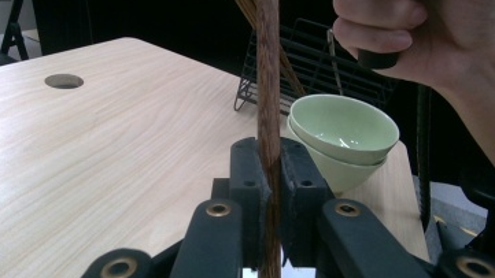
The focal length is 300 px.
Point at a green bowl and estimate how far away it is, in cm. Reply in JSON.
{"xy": [347, 129], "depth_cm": 38.8}
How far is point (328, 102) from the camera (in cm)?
38.6
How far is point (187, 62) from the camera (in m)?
0.60
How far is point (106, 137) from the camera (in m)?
0.35
